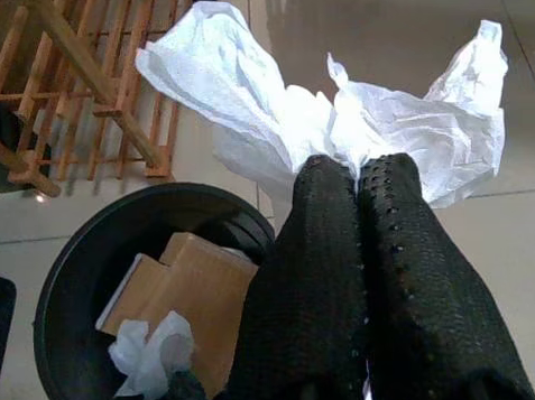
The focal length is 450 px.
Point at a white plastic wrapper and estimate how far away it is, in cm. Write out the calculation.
Pixel: (206, 64)
Opposite edges: (192, 109), (504, 131)
Apparent size = √((504 - 192)² + (131 - 109)²) = 313 px
Real size ≈ 8.0 cm
Distance = focal length · real size / apparent size = 450 · 8.0 / 313 = 11.5 cm
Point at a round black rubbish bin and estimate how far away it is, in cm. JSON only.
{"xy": [80, 378], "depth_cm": 44.2}
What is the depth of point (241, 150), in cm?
11.1
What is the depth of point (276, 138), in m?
0.10
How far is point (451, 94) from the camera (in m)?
0.12
